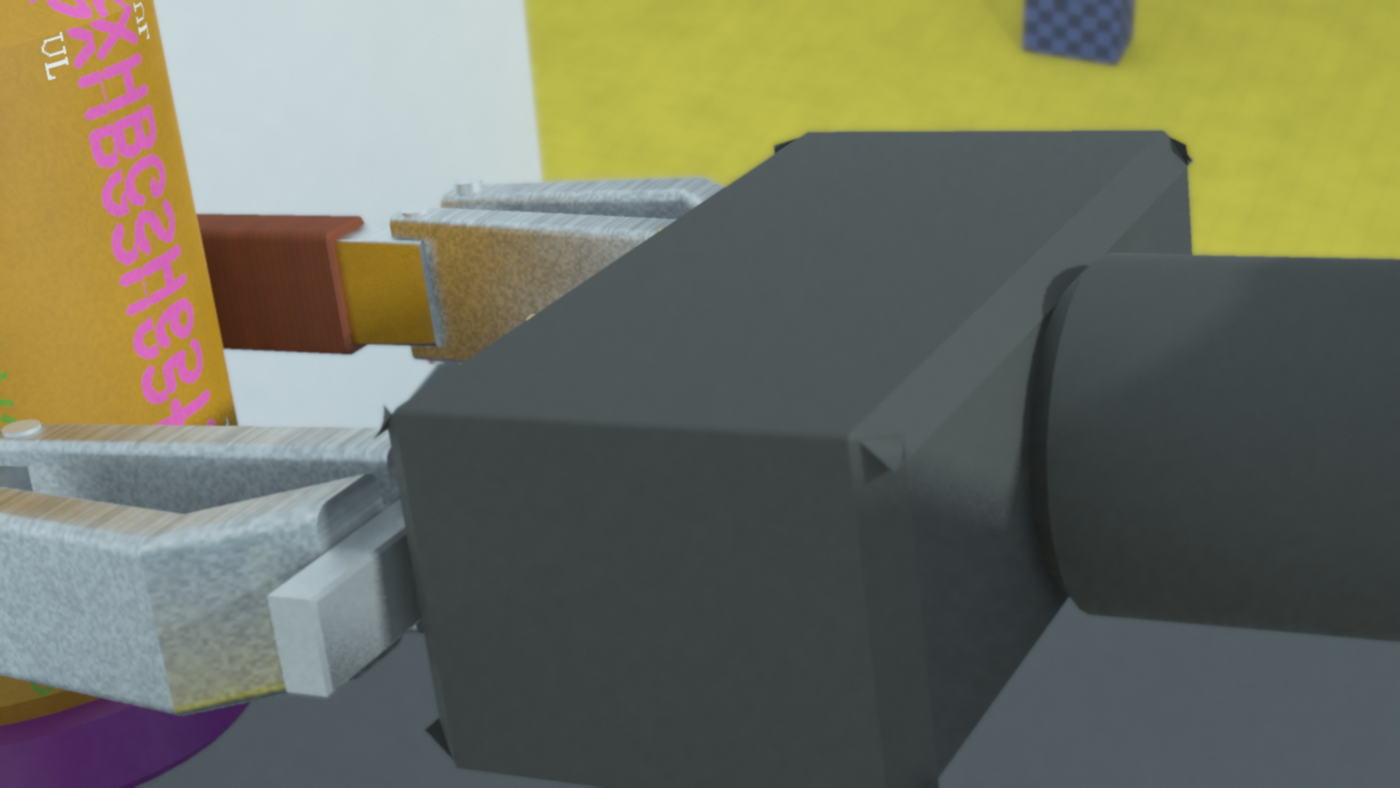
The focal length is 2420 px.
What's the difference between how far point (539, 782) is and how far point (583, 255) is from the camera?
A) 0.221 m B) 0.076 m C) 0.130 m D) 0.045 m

A

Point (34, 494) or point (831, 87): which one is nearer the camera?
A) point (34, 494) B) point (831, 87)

A

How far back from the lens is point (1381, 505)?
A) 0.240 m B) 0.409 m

A

